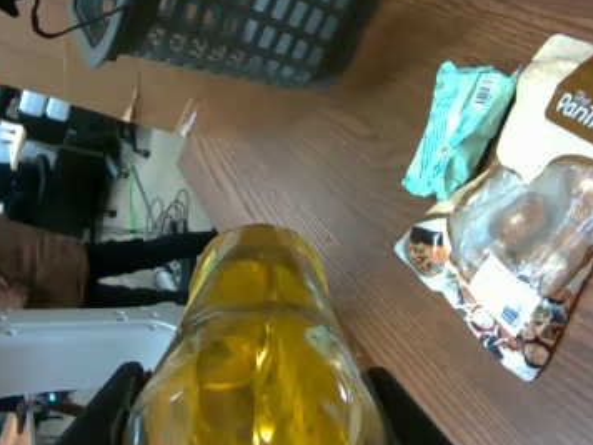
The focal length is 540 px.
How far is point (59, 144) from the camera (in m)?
3.389
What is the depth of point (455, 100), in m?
0.449
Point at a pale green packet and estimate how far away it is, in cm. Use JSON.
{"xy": [473, 90], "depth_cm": 44.2}
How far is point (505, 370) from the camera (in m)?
0.408
